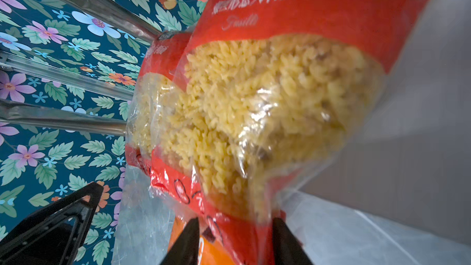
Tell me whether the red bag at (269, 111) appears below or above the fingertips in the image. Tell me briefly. In the image, the red bag at (269, 111) is above the fingertips.
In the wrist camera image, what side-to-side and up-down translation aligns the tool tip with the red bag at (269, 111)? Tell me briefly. Needs 2.1 centimetres right and 5.3 centimetres up to point at the red bag at (269, 111).
